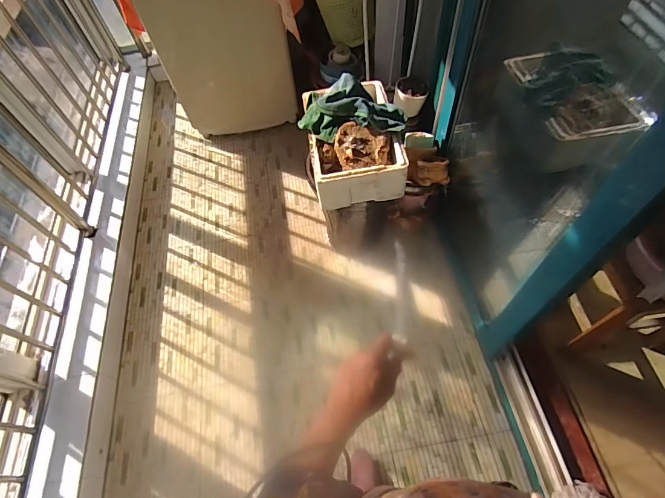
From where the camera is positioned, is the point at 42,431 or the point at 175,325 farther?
the point at 175,325

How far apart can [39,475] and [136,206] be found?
105.2 centimetres

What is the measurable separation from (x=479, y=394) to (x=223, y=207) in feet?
4.06

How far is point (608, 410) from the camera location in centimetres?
123.5

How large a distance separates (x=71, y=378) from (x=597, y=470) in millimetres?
1658

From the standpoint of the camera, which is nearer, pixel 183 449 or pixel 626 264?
pixel 626 264

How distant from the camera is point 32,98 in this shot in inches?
68.21

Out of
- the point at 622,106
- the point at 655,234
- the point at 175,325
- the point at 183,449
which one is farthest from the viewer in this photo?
the point at 175,325

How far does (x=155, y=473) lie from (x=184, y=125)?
169.5 cm

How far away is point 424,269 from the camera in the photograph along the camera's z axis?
4.989 ft

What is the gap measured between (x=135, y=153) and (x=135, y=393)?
114.0 centimetres

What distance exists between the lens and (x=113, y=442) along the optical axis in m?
1.28

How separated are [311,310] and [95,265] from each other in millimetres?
868

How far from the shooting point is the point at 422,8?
1.27 m

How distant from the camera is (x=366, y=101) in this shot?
110.4 cm

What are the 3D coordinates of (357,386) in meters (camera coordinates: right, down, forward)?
(0.031, 0.171, 0.476)

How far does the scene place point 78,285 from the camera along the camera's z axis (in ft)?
4.69

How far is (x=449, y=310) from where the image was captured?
1.44 m

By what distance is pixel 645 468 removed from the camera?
1117mm

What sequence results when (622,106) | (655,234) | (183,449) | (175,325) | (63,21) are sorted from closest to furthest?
(655,234) → (622,106) → (183,449) → (175,325) → (63,21)

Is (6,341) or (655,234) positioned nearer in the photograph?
(655,234)

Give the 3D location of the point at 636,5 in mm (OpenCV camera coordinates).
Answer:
(1595, -1278, 2001)

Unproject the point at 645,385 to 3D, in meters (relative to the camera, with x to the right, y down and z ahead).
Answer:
(1.026, 0.446, 1.250)
